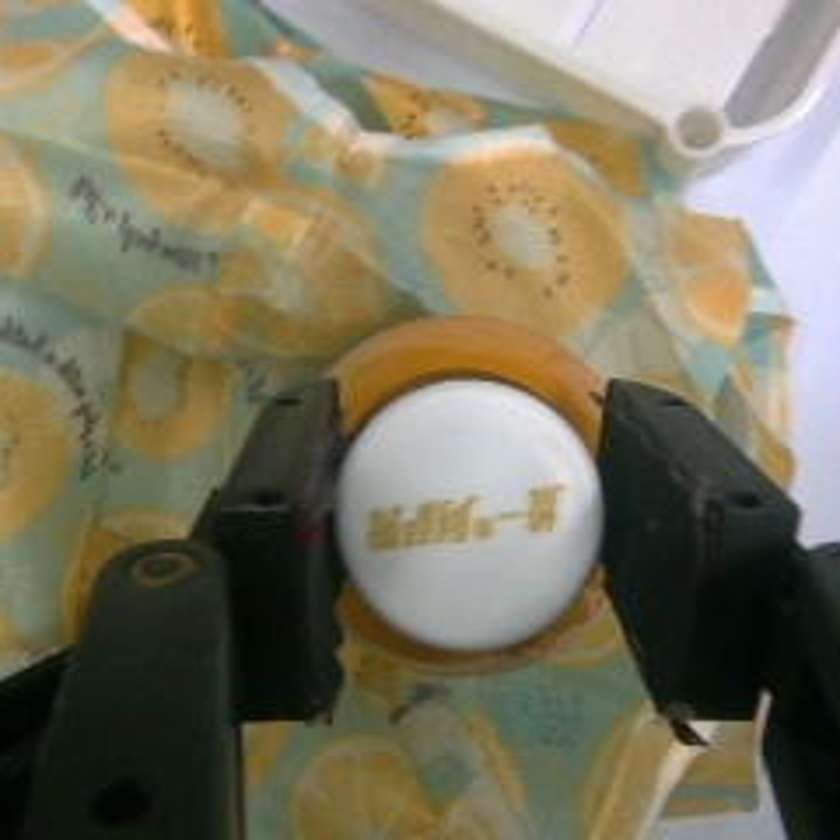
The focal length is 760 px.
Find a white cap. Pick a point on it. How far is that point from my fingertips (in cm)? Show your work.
Where the fingertips would meet: at (467, 470), depth ≈ 11.4 cm
White cap: at (470, 498), depth ≈ 9.5 cm
Forward = object depth - fingertip depth = 9.5 - 11.4 = -1.9 cm
Right of the fingertips ≈ -0.1 cm
Down from the fingertips ≈ 0.2 cm
Straight-line distance = sqrt(forward^2 + right^2 + down^2) = sqrt((-1.9)^2 + (-0.1)^2 + 0.2^2) = 1.9 cm
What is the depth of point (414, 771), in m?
0.17
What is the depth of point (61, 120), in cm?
17.2
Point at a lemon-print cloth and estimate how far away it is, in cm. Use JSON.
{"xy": [71, 236], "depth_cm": 17.3}
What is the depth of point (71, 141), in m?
0.17
